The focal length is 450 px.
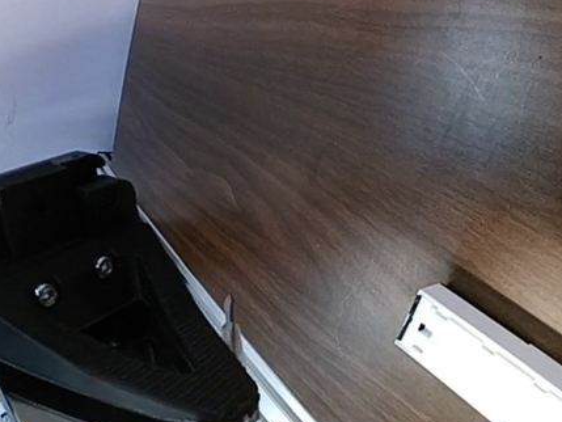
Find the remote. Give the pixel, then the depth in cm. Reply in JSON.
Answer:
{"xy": [502, 385], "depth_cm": 14.9}

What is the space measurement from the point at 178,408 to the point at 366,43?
0.681 ft

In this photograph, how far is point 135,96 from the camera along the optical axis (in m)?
0.511

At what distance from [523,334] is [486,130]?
8.8 centimetres

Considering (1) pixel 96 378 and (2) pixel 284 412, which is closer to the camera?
(1) pixel 96 378

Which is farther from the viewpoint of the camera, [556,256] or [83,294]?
[556,256]

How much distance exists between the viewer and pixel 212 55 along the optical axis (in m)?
0.361

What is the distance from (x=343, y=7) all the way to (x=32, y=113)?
0.467 metres

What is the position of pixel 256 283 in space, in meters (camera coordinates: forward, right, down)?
(0.316, -0.018, 0.052)

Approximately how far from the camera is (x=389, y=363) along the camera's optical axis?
22.2 centimetres

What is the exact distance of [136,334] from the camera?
5.34 inches

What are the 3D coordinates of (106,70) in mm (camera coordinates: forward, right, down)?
(551, -234, -192)

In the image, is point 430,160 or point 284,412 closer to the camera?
point 430,160

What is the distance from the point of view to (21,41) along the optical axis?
18.61 inches

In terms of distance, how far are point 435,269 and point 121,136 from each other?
1.530 ft

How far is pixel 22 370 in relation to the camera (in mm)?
104

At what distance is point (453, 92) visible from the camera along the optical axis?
7.52 inches

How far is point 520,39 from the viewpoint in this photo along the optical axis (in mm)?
162
